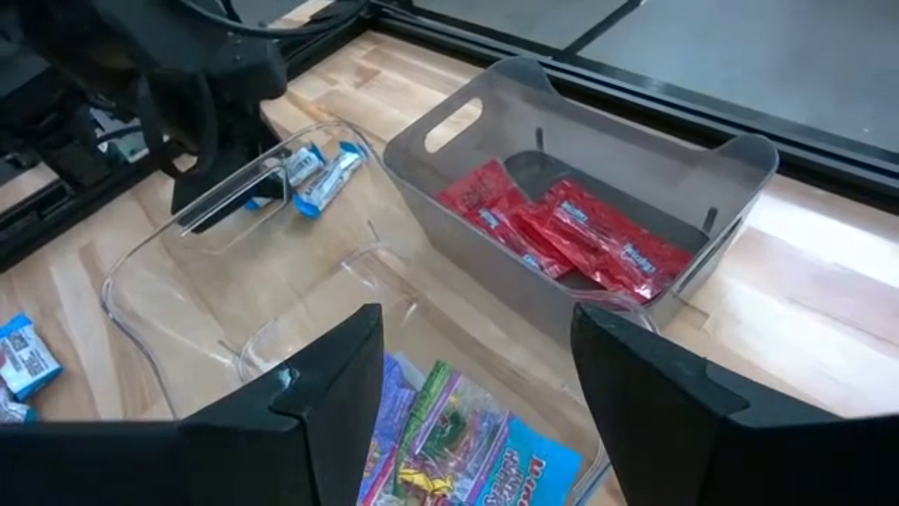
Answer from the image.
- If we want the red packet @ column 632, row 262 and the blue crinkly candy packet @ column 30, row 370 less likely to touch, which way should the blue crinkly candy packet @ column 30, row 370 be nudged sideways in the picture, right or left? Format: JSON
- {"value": "left"}
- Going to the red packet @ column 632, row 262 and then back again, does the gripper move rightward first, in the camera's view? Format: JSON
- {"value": "yes"}
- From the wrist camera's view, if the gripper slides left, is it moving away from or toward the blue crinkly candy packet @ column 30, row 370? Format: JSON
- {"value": "toward"}
